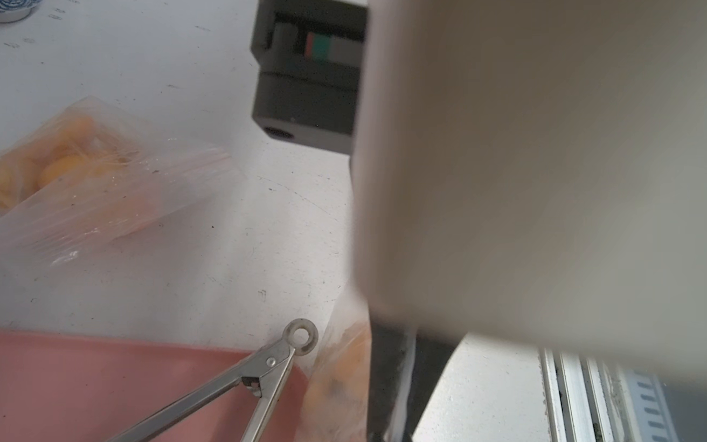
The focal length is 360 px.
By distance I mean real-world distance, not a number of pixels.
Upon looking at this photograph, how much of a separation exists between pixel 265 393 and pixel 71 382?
0.359ft

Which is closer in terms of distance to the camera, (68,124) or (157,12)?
(68,124)

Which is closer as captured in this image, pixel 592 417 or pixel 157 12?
pixel 592 417

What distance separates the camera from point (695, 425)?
0.321m

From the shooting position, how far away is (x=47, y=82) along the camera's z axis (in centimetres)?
31.1

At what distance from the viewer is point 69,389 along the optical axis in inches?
8.29

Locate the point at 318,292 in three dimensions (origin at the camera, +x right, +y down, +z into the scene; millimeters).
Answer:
(-26, 53, 282)

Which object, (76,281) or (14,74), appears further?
(14,74)

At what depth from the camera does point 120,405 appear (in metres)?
0.213

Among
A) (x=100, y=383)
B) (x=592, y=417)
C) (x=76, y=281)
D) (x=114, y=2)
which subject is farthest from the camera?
(x=114, y=2)

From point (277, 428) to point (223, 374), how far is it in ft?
0.152

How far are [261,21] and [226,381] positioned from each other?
206 millimetres

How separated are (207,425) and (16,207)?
0.169 metres

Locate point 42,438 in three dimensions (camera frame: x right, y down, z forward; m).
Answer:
(-0.166, 0.109, 0.197)

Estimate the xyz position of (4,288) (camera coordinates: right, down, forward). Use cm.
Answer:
(-21.3, 3.9, 22.8)

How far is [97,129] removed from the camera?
23.4 cm

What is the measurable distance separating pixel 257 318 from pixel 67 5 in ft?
1.129

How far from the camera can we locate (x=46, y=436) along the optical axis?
0.648 ft

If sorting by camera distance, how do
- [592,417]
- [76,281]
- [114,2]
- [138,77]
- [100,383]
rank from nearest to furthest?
[100,383]
[76,281]
[592,417]
[138,77]
[114,2]

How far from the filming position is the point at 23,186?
234 millimetres

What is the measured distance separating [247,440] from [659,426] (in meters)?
0.354

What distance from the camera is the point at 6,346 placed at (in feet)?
0.700

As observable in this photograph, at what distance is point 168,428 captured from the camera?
0.214 metres
